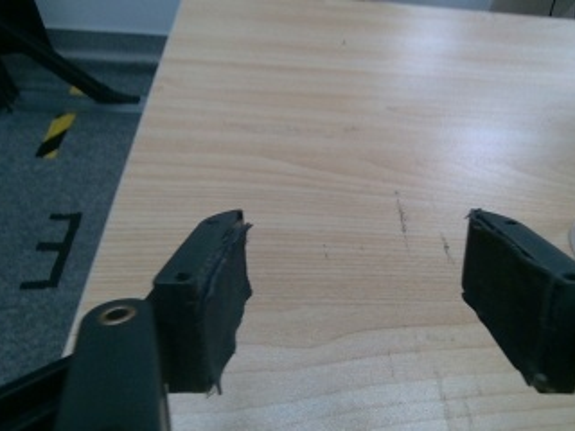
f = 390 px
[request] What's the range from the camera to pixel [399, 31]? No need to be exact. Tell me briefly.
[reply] Pixel [399, 31] sits about 0.35 meters away.
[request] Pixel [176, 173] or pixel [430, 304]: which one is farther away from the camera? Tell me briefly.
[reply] Pixel [176, 173], I'd say.
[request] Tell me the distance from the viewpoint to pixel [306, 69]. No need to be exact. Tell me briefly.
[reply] It's roughly 0.30 meters from the lens.
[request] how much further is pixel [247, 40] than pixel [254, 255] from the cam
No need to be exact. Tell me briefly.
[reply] Roughly 0.13 meters farther from the camera.
